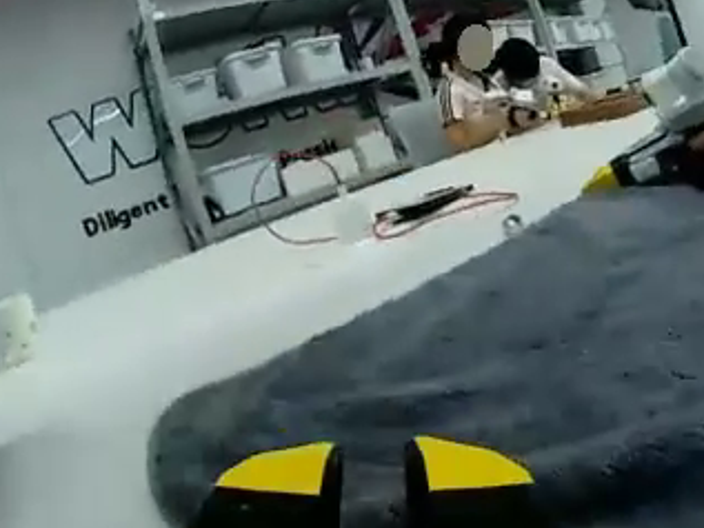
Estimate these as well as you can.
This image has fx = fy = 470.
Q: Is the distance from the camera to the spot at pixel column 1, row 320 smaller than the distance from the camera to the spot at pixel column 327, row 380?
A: no
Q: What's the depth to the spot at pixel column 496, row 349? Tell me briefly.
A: Its depth is about 224 mm.
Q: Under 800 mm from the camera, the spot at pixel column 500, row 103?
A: no
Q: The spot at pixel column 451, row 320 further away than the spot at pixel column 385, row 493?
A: yes
